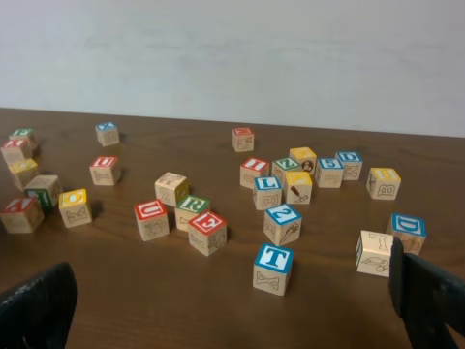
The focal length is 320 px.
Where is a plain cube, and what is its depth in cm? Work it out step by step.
Pixel: (374, 253)
Edge pixels: (370, 273), (376, 233)
Size in pixels = √((376 − 370)² + (273 − 233)²) = 40 px
True size ≈ 3.9 cm
Distance from the camera = focal length × true size / size in pixels = 320 × 3.9 / 40 = 31.2 cm
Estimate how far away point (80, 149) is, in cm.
53.3
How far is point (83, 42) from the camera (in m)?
0.604
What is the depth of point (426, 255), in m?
0.327
